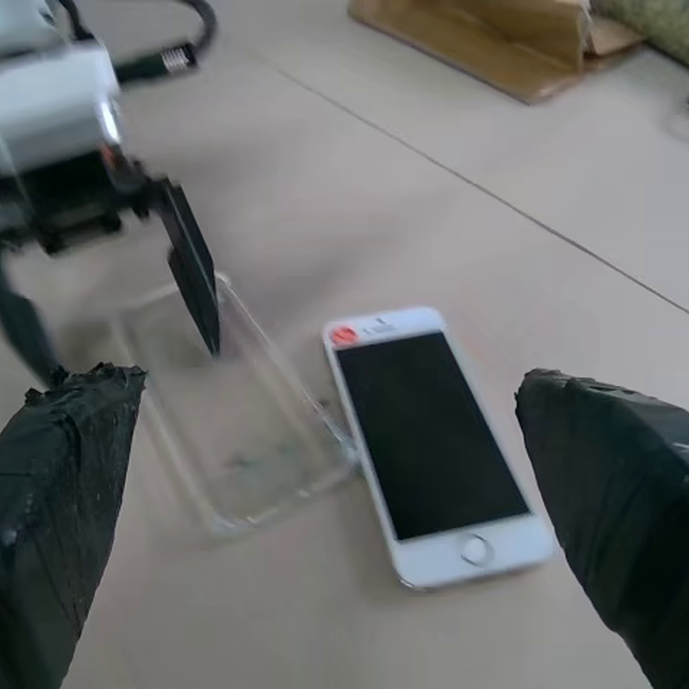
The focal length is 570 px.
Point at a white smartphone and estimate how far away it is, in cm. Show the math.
Pixel: (434, 442)
Edges: (362, 466), (488, 425)
Size in the image = sqrt((488 - 362)^2 + (466 - 425)^2) = 133 px
Actual size: about 5.3 cm
Depth = focal length * actual size / size in the image = 570 * 5.3 / 133 = 22.7 cm
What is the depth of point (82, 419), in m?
0.075
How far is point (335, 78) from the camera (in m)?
0.412
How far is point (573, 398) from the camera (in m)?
0.083
